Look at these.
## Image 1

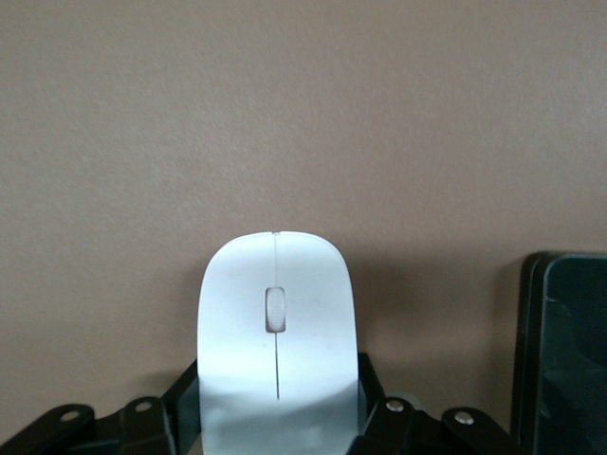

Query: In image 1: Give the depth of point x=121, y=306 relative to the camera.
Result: 14.7 centimetres.
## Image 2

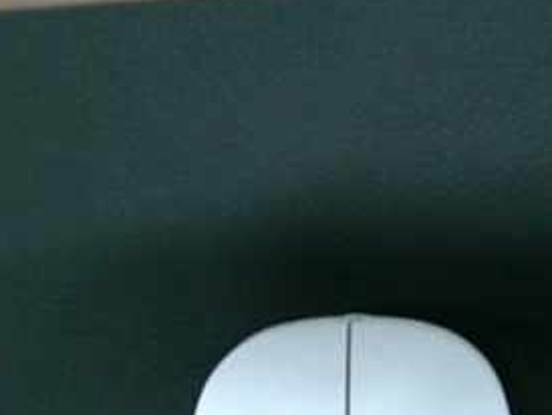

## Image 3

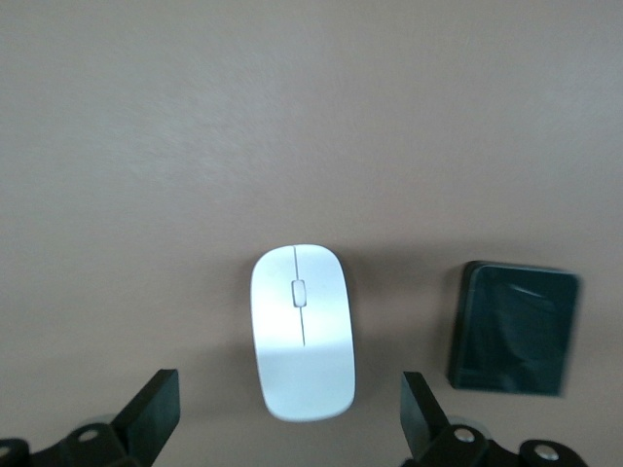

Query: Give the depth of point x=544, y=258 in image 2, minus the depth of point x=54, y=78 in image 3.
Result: -8.1 centimetres.
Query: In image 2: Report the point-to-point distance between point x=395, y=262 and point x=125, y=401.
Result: 5.7 centimetres.
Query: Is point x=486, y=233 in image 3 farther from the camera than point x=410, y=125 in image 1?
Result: Yes.
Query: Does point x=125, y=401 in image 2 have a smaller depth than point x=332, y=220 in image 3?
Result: Yes.
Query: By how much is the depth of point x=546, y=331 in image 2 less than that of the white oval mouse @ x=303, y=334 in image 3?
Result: 7.6 centimetres.
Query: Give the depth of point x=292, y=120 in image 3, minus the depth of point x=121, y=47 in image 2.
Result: 7.5 centimetres.
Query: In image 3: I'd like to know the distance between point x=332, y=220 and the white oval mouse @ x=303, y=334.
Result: 6.8 centimetres.
